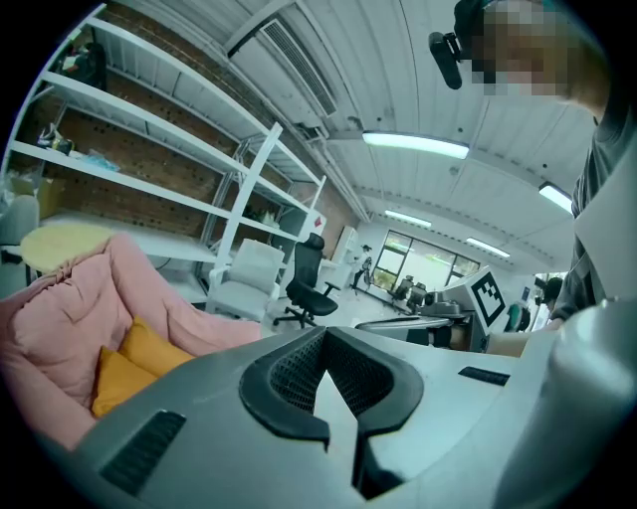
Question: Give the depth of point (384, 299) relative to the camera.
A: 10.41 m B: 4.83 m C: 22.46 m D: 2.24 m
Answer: B

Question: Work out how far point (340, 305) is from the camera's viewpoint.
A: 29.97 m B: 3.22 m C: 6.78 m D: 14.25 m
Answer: B

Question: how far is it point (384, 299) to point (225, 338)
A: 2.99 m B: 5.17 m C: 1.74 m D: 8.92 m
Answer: B

